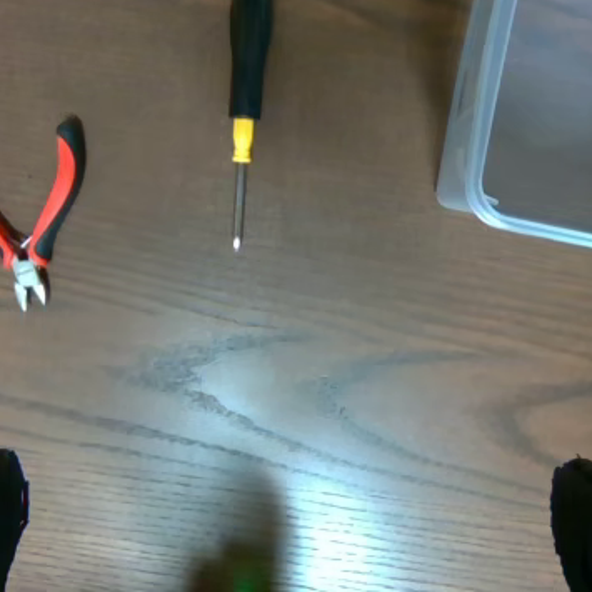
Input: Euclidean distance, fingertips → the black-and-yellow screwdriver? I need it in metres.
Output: 0.246
